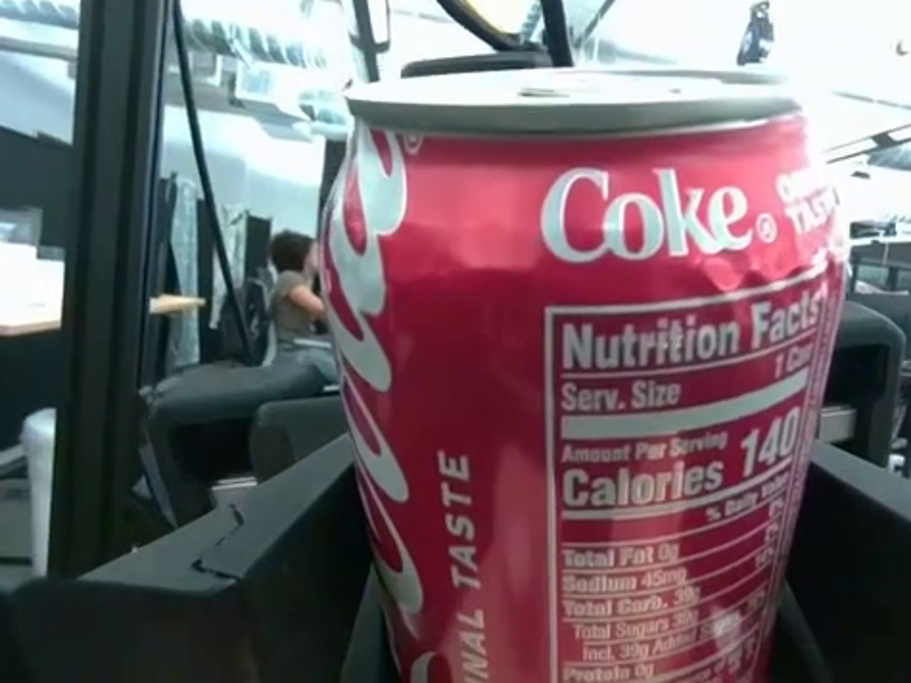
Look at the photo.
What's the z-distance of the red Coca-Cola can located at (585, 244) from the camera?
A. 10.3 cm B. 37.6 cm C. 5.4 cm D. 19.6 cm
C

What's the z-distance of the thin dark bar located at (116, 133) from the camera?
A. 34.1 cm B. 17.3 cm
A

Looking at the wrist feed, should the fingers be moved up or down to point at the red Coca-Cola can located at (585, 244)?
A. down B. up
B

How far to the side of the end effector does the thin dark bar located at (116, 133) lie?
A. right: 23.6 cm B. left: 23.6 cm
B

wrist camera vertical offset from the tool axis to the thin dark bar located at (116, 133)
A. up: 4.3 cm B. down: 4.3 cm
A

